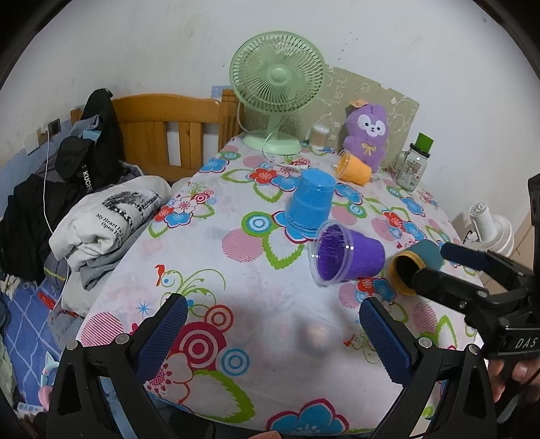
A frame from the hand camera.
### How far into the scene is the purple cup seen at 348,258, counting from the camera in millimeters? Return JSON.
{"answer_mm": 209}

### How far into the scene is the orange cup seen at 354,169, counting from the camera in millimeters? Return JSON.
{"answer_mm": 439}

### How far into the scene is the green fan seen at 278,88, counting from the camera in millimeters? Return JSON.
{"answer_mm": 373}

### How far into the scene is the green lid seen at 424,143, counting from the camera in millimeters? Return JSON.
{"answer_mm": 438}

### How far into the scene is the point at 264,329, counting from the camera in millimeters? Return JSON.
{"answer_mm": 200}

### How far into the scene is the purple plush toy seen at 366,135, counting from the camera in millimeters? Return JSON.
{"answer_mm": 509}

